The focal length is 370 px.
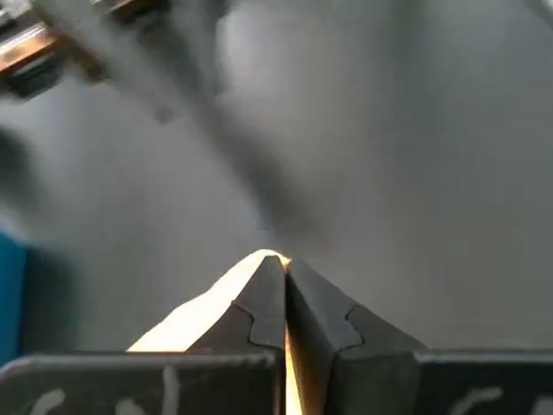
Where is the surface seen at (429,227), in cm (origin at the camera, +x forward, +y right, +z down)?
(28.1, 11.1, 1.5)

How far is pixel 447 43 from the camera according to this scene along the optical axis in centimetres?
34.3

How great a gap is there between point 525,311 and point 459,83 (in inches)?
7.38

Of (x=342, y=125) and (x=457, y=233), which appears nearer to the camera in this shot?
(x=457, y=233)

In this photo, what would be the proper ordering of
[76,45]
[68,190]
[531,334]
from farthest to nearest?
[68,190] > [531,334] > [76,45]

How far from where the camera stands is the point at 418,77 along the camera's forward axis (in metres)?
0.34

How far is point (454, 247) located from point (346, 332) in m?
0.23

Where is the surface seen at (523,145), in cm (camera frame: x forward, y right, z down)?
(28.7, 18.2, -4.5)

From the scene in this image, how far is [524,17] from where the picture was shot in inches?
13.08

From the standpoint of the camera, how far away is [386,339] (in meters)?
0.06

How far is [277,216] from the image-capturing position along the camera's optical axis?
0.32m

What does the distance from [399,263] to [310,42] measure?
24.6cm

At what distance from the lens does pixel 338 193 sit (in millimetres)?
311

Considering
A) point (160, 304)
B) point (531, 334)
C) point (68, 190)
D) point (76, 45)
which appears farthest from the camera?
point (68, 190)

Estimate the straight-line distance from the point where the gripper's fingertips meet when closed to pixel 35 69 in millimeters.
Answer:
196

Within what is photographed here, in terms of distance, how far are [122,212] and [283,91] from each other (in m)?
0.20

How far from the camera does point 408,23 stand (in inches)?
14.33

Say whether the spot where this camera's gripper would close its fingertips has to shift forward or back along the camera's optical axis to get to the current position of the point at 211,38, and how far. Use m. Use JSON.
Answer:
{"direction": "forward", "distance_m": 0.061}

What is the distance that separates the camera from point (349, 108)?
1.123 feet

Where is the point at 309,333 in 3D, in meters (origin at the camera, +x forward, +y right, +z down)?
(0.077, 0.007, 0.026)

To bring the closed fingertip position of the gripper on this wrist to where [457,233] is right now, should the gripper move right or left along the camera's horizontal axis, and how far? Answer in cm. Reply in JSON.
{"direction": "right", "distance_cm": 12.6}

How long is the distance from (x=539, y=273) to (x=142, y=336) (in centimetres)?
29.4

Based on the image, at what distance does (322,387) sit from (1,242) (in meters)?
0.38

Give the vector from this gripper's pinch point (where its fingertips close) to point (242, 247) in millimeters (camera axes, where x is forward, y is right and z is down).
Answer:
(204, -31, 13)

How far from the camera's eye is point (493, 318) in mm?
246

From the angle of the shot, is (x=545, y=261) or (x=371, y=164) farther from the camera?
(x=371, y=164)

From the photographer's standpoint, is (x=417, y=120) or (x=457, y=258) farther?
(x=417, y=120)
